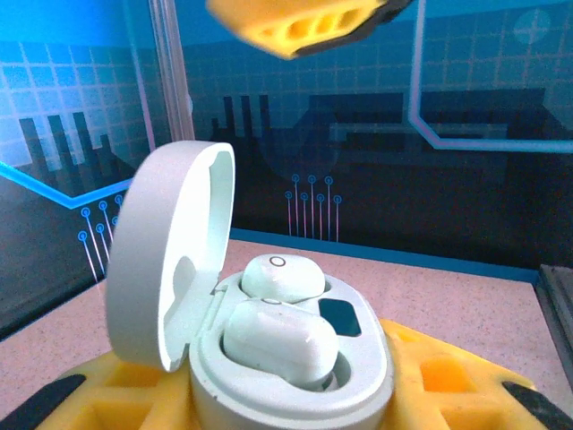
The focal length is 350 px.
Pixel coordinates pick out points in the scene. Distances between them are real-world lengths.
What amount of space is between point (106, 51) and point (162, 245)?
0.729 m

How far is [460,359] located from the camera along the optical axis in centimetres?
6.6

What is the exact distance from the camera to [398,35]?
0.569m

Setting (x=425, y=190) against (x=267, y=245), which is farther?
(x=267, y=245)

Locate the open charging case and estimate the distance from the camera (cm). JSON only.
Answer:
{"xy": [269, 399], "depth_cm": 5.2}

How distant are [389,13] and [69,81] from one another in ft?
2.001

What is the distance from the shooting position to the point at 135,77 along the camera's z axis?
69.2 cm

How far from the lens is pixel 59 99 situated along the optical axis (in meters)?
0.564

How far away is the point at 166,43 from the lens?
72.2 centimetres

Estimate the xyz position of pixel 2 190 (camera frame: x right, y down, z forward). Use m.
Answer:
(-0.416, -0.035, 0.504)

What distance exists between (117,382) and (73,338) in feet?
1.749

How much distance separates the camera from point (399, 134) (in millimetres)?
622

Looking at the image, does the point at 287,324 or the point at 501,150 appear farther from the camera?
the point at 501,150

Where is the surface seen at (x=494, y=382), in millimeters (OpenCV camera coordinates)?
(36, 29, 60)

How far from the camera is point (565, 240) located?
0.567 m

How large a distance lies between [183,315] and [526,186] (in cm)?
64.4

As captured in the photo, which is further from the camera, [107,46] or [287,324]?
[107,46]

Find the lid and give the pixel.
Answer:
[170, 260]

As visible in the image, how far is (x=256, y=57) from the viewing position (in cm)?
68.2
